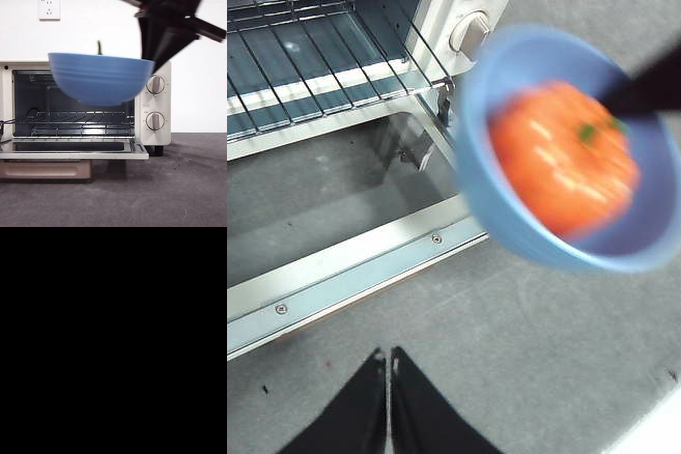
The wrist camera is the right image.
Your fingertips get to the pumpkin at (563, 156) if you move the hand 8.7cm right, 3.2cm up and 13.5cm forward.
